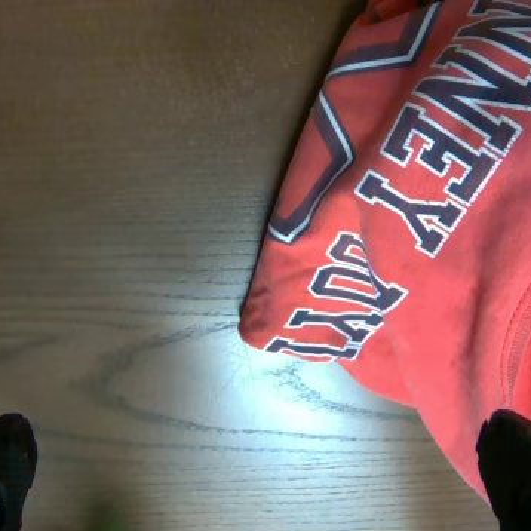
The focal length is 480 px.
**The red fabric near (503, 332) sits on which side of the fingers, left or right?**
Right

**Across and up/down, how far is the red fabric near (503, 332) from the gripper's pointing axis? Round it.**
10 cm right, 4 cm down

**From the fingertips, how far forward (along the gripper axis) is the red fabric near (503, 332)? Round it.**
10 cm

